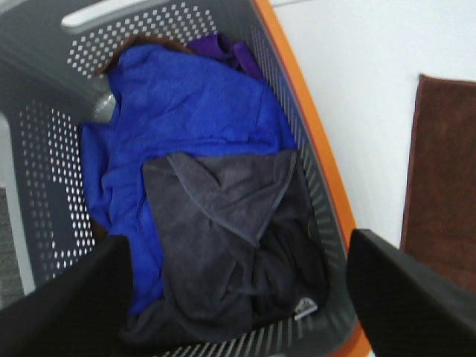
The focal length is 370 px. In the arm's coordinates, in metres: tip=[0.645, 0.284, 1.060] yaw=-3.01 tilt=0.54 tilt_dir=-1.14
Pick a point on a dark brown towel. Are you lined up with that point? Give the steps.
Dark brown towel: pixel (439, 236)
Going straight down, the gripper lands at: (275, 232)
Error right in the image ≈ 0.178 m
Error up in the image ≈ -0.001 m
Image right, in the arm's axes = (cos(yaw), sin(yaw)) = (cos(-3.01), sin(-3.01)) = (-0.991, -0.131)
Image up, in the arm's axes = (-sin(yaw), cos(yaw)) = (0.131, -0.991)
Move = error right * image right + error up * image up = 0.178 * (-0.991, -0.131) + (-0.001) * (0.131, -0.991) = (-0.177, -0.022) m
New position = tip + move = (0.645, 0.284) + (-0.177, -0.022) = (0.468, 0.262) m
Length of the move = sqrt((-0.177)^2 + (-0.022)^2) = 0.178 m
Lined up (within 0.02 m)? 0.178 >= 0.02, so no
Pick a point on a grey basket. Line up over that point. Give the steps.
Grey basket: pixel (52, 92)
Going straight down, the gripper lands at: (275, 232)
Error right in the image ≈ -0.255 m
Error up in the image ≈ 0.155 m
Image right, in the arm's axes = (cos(yaw), sin(yaw)) = (cos(-3.01), sin(-3.01)) = (-0.991, -0.131)
Image up, in the arm's axes = (-sin(yaw), cos(yaw)) = (0.131, -0.991)
Move = error right * image right + error up * image up = -0.255 * (-0.991, -0.131) + 0.155 * (0.131, -0.991) = (0.273, -0.120) m
New position = tip + move = (0.645, 0.284) + (0.273, -0.120) = (0.918, 0.164) m
Length of the move = sqrt(0.273^2 + (-0.120)^2) = 0.298 m
Already lined up (within 0.02 m)? 0.298 >= 0.02, so no
